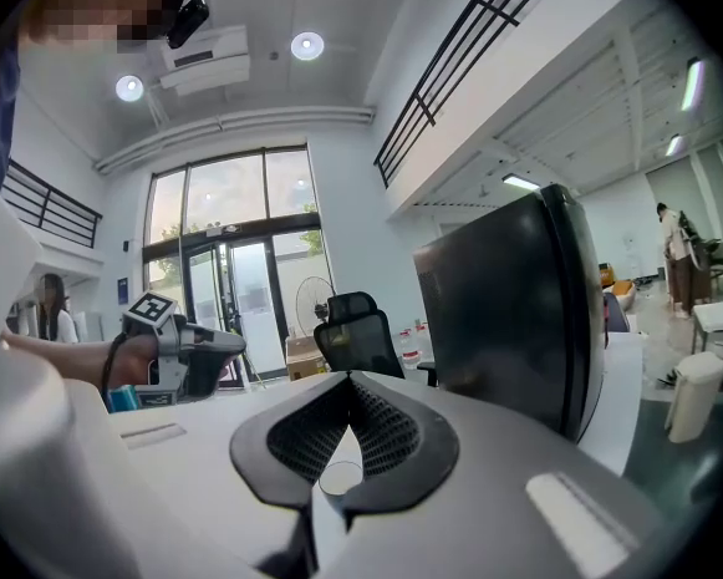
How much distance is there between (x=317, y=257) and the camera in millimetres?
3170

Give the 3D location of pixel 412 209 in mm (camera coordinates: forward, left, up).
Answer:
(3463, -1014, 1556)

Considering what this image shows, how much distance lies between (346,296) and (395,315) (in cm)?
217.1

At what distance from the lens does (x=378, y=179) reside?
3.335m

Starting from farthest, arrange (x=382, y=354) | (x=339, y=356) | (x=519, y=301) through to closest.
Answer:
(x=382, y=354), (x=339, y=356), (x=519, y=301)

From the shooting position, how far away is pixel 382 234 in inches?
128.51

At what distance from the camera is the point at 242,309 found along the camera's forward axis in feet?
9.153

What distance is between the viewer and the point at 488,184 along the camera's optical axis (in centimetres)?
271.3

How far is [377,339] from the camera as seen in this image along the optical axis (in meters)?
1.191

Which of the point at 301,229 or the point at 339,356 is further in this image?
the point at 301,229

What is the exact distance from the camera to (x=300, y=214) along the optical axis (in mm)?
3110

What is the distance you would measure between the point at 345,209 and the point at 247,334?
2.727 meters

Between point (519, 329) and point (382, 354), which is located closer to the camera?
point (519, 329)

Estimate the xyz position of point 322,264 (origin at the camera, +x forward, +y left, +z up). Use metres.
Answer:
(3.179, 0.666, 0.431)

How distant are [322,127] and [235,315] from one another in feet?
13.456

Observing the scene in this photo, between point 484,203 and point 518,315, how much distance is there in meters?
4.834

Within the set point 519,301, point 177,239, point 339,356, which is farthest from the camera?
point 177,239

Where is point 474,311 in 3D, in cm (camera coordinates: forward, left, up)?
(36.4, -23.8, -4.8)

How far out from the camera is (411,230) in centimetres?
343.0

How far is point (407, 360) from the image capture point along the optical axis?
2.284 metres

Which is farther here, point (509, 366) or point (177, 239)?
point (177, 239)

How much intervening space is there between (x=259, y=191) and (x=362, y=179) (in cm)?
197.8

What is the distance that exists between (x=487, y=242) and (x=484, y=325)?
6.51 inches
